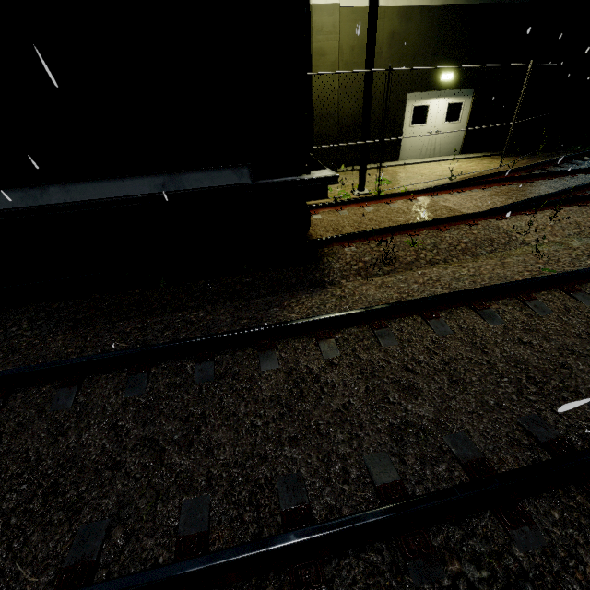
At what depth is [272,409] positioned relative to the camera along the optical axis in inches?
112

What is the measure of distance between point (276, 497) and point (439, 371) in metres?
2.04

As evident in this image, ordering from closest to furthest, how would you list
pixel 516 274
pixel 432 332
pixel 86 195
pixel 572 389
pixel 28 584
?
pixel 28 584, pixel 572 389, pixel 432 332, pixel 86 195, pixel 516 274

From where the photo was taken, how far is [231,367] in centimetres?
333

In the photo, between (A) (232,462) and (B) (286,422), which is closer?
(A) (232,462)

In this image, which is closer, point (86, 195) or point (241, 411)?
point (241, 411)

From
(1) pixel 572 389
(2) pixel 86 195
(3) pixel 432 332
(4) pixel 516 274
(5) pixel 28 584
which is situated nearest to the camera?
(5) pixel 28 584

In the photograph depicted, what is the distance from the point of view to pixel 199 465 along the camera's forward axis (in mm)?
2457

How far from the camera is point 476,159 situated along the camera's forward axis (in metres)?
12.9

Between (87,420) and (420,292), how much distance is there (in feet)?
14.2

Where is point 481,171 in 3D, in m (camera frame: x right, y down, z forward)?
(6.90, -4.55, 10.91)

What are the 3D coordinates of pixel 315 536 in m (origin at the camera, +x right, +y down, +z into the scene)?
(0.13, 1.49, 1.83)

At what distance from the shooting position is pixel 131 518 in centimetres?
216

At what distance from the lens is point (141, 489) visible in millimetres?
2322

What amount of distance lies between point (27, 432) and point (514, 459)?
4311mm

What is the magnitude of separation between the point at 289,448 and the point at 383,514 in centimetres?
89

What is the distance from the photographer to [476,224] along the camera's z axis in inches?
246

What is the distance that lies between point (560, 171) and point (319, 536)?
11.8 meters

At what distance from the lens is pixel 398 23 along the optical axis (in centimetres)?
1036

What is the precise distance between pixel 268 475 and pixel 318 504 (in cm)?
44

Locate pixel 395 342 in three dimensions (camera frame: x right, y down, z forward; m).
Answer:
(1.20, 0.57, 3.51)

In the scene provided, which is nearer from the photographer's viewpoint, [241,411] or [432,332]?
[241,411]

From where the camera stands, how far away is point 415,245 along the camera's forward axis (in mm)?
5621
